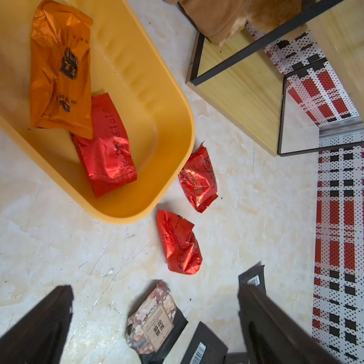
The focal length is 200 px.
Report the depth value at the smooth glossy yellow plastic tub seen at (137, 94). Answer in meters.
0.260 m.
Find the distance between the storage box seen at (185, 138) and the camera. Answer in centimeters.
25.0 cm.
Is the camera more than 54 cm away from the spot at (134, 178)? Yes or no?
No.
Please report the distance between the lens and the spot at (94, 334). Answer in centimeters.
22.0 cm.
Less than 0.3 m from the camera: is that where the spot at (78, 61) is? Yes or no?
Yes.
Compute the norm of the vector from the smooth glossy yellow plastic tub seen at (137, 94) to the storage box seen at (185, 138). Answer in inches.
3.3 in.
